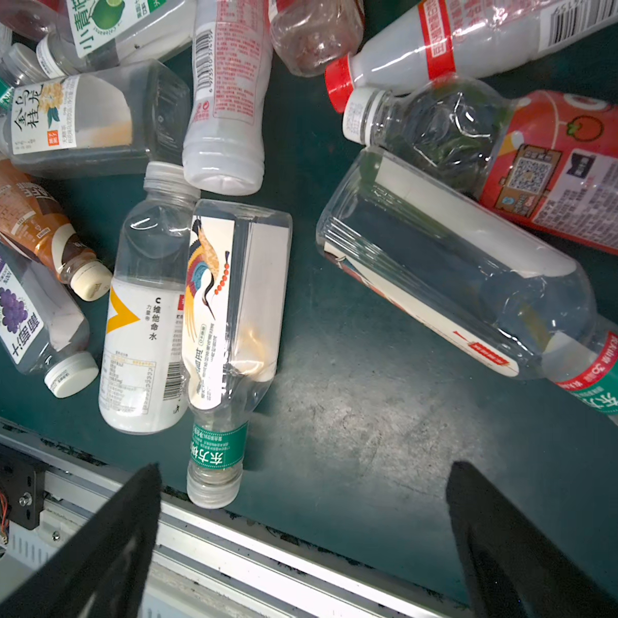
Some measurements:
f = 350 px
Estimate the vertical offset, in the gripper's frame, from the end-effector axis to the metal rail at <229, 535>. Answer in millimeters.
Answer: 223 mm down
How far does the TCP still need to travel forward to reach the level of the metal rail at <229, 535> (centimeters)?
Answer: 11.4 cm
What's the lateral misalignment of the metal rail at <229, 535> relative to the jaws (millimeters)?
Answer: 56 mm to the left
